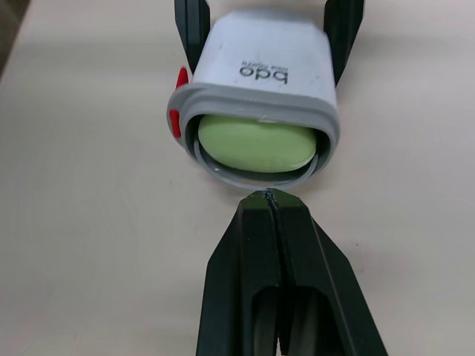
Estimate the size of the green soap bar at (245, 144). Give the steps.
Physical size ≈ 4.8 cm
Endpoints: (199, 138), (314, 154)
Size in the image = sqrt((314 - 199)^2 + (154 - 138)^2) = 116 px
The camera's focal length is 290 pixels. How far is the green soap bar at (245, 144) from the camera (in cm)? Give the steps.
Depth = focal length * physical size / size in the image = 290 * 4.8 / 116 = 12.0 cm
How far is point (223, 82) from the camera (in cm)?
11.2
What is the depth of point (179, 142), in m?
0.124
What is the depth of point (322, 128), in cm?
11.2
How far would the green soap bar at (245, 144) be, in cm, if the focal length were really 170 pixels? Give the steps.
Depth = focal length * physical size / size in the image = 170 * 4.8 / 116 = 7.0 cm
